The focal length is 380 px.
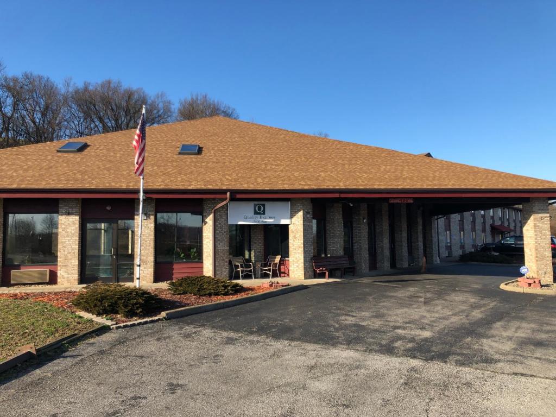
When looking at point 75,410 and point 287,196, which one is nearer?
point 75,410

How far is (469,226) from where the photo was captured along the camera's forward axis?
131 feet

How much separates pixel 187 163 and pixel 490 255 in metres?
20.6

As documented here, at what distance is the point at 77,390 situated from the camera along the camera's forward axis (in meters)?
5.15

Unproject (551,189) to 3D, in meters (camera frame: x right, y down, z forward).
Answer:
(10.70, -0.75, 14.99)

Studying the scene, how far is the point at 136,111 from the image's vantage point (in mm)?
46844

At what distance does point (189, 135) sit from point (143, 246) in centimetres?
803

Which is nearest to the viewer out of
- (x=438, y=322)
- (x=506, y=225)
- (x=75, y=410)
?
(x=75, y=410)

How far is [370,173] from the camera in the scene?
16.9 meters

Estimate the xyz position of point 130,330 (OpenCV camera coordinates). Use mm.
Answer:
(-3111, 2563, 8055)

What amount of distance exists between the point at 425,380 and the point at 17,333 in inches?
290

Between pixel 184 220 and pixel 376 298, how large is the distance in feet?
26.7

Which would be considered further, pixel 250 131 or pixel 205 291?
pixel 250 131

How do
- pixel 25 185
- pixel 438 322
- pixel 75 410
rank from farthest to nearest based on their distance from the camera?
pixel 25 185 > pixel 438 322 > pixel 75 410

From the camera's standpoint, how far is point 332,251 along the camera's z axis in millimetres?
17328

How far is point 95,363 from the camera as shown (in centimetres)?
615

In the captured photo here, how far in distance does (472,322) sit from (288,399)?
6.01 m

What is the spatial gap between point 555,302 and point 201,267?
12.1 meters

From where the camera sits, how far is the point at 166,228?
15.4 meters

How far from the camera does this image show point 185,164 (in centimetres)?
1655

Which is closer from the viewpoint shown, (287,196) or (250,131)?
(287,196)

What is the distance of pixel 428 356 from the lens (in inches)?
256

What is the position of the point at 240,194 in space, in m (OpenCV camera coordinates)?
(-1.43, -0.55, 14.76)
